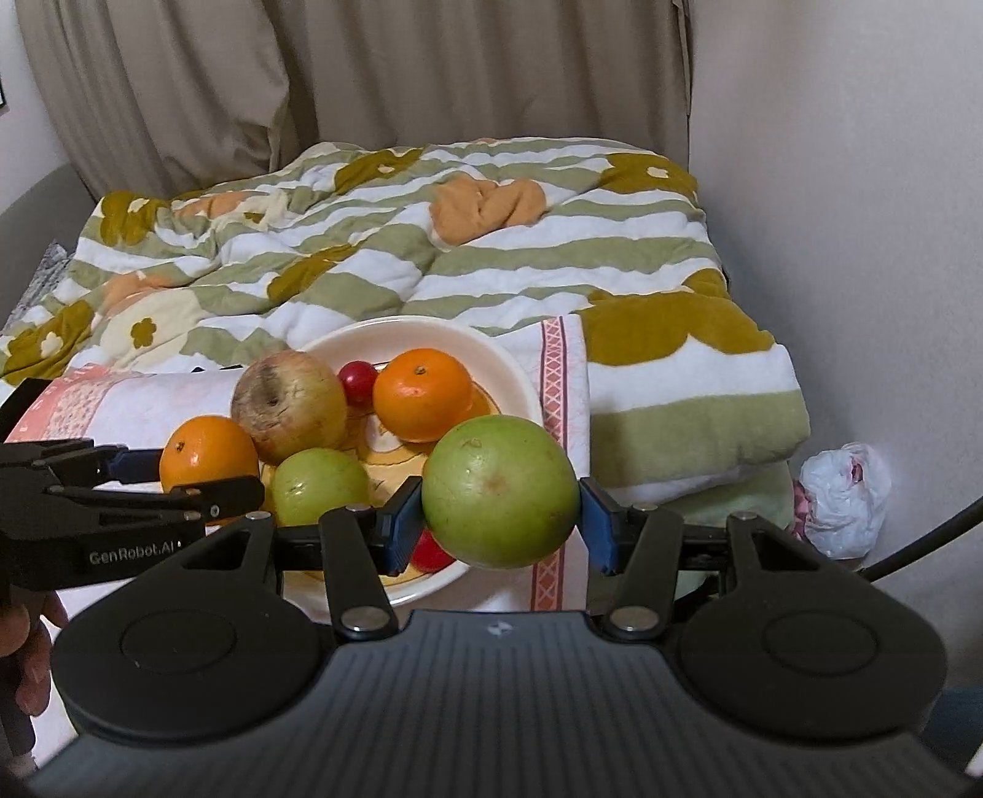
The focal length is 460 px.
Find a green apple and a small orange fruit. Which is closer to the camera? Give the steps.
Green apple: at (499, 486), depth ≈ 11.6 cm
Small orange fruit: at (424, 391), depth ≈ 25.1 cm
Depths: 11.6 < 25.1
Closer to the camera: green apple
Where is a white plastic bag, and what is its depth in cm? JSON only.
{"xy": [848, 483], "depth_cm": 46.6}
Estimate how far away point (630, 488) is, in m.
0.413
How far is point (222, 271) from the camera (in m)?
0.826
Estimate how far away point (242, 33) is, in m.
0.827
